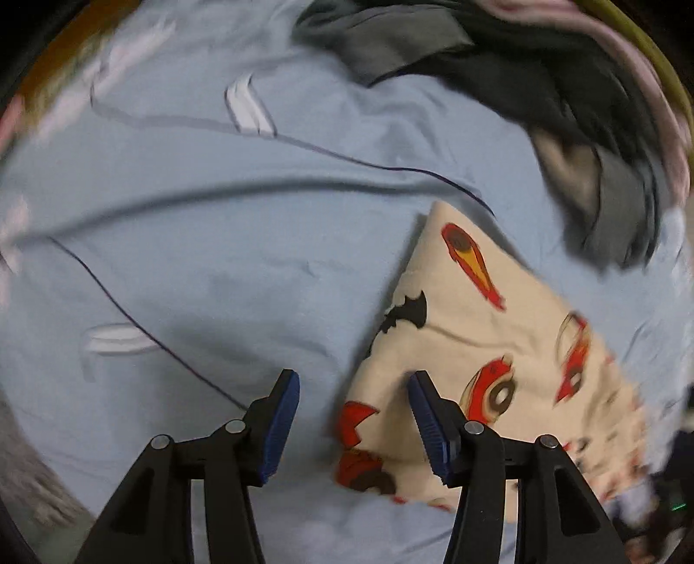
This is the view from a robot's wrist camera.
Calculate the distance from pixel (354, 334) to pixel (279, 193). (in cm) Roughly 8.5 cm.
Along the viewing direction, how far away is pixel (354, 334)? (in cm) Roughly 13.2 cm.
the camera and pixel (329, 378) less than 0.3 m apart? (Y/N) Y.
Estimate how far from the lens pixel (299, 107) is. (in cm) Roughly 14.2 cm.
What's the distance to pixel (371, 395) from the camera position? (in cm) Roughly 11.4 cm.
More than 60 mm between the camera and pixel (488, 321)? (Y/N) Y.
